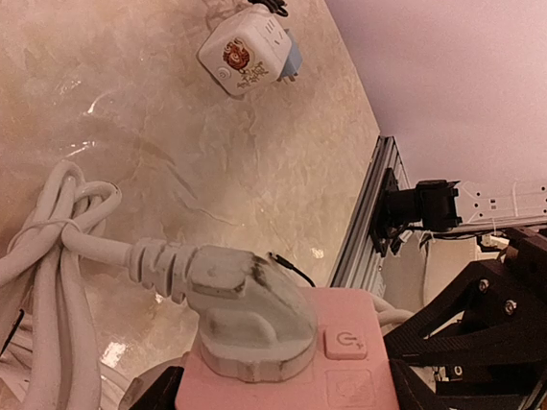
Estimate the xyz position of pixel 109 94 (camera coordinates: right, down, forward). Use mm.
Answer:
(-110, -74, 202)

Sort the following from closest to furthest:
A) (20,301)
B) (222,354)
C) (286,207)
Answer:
1. (222,354)
2. (20,301)
3. (286,207)

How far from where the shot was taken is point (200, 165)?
26.5 centimetres

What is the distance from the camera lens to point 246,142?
31.5cm

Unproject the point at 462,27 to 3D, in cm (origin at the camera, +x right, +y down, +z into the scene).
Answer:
(35.4, -33.8, 51.2)

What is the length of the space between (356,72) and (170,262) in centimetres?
62.0

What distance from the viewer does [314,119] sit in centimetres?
43.5

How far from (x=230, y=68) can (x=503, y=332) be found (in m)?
0.268

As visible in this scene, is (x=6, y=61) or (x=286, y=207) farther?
(x=286, y=207)

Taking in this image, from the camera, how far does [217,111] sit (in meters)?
0.288

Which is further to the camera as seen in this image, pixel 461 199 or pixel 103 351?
pixel 461 199

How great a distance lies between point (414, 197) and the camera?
566 millimetres

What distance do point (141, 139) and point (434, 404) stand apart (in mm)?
224

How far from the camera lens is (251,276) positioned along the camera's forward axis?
83mm

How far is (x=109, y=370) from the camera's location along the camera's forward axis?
177 mm

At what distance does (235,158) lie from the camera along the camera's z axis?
0.301m

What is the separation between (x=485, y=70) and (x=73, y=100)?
2.264 feet

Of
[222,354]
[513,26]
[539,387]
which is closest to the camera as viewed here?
[222,354]

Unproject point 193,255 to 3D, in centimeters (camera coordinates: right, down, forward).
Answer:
(-2.2, 1.4, 9.1)

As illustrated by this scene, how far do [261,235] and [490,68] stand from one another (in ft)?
1.904

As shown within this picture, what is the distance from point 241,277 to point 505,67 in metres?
0.707

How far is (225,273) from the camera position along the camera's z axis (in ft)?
0.275

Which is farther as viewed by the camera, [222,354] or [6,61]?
[6,61]
